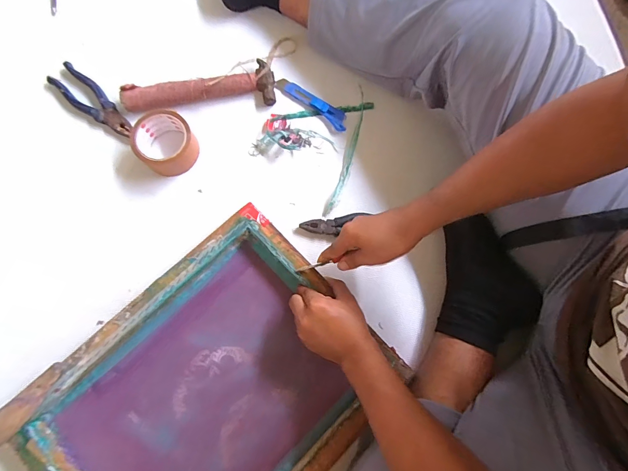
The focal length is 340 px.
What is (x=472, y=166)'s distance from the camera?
0.36 meters

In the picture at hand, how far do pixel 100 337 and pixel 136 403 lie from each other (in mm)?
110

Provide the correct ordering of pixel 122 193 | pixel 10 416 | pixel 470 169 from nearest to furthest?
pixel 470 169, pixel 10 416, pixel 122 193

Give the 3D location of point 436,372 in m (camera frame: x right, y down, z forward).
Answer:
(0.169, 0.189, 0.464)

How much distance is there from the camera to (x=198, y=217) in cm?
56.1

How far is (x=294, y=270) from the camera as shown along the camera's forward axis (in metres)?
0.51

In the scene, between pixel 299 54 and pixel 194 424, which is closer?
pixel 194 424

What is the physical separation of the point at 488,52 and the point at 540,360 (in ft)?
1.32

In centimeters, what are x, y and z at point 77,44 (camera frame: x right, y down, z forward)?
(-43.7, -35.3, 62.1)

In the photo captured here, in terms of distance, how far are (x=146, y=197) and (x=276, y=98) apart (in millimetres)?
281

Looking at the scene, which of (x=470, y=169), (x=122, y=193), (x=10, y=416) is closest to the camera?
(x=470, y=169)

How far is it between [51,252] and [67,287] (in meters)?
0.07

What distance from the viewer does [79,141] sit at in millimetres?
576

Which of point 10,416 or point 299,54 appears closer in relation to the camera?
point 10,416

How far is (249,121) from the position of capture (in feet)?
1.95

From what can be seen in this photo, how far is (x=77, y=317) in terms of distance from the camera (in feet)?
1.75

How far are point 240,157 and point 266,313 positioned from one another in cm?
26.8

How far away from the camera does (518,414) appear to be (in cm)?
40.8

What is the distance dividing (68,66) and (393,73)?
0.56 metres

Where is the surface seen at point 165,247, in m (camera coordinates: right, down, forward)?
(-0.242, 0.020, 0.548)

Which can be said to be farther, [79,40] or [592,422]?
[79,40]

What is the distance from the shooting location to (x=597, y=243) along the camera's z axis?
404 mm

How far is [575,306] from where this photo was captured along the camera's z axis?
41.6cm
